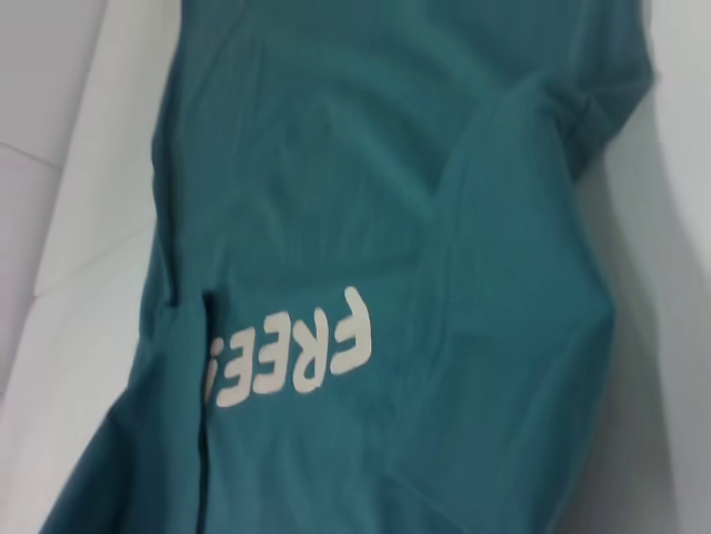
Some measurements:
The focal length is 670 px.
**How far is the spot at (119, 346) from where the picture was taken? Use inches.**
25.6 inches

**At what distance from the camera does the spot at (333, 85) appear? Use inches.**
19.7 inches

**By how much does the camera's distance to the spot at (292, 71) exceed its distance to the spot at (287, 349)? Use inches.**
4.7 inches

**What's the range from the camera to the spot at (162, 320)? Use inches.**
22.6 inches

